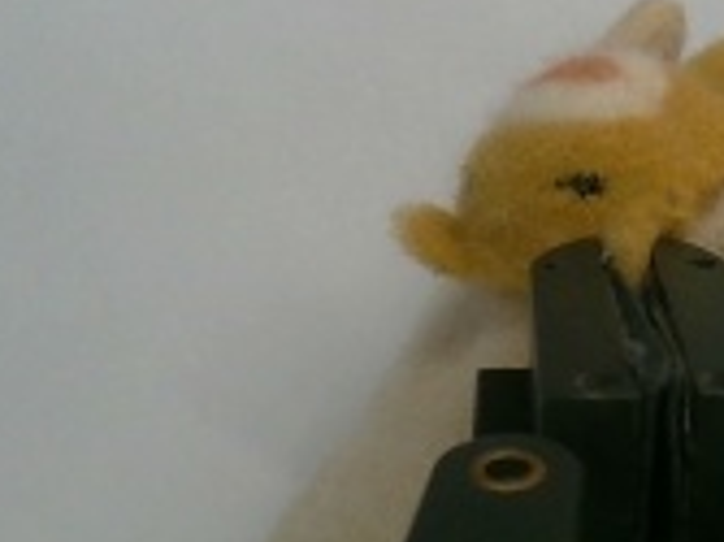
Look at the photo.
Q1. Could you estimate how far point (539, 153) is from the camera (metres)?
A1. 0.143 metres

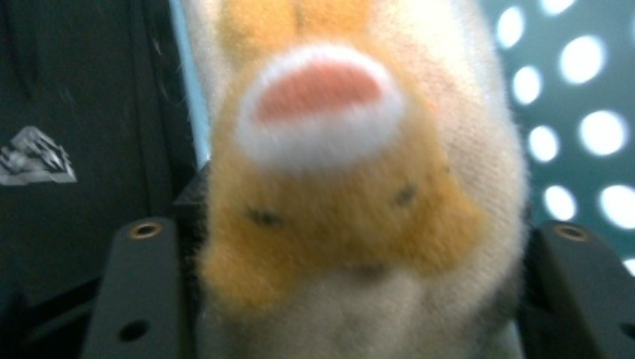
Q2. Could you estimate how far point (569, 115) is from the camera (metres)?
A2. 0.114 metres

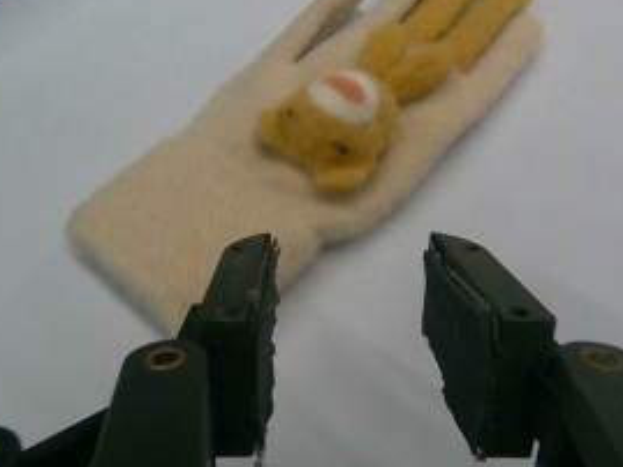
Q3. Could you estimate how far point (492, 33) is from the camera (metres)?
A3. 0.205 metres

